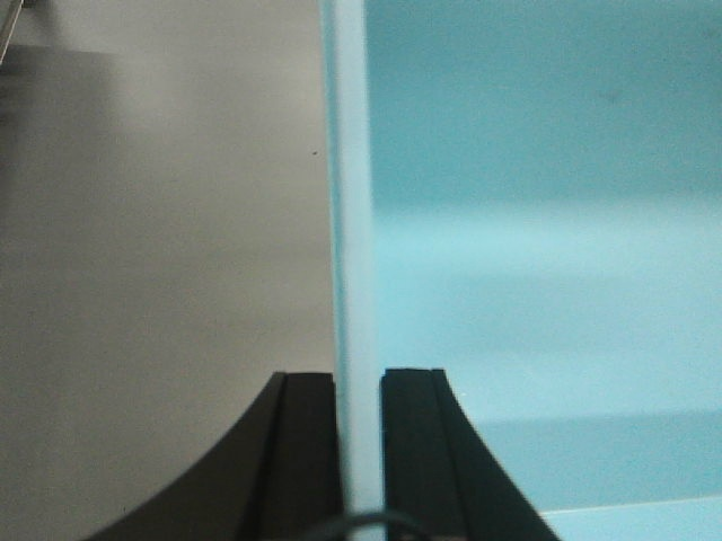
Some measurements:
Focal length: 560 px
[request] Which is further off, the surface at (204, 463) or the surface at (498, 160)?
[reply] surface at (498, 160)
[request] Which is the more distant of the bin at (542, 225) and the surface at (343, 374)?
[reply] bin at (542, 225)
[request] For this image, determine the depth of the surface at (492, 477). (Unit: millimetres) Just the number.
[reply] 78
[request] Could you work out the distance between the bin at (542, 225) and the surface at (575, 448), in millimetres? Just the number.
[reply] 88
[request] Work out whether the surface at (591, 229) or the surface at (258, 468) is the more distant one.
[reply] surface at (591, 229)
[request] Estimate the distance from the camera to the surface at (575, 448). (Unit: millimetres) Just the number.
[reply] 221
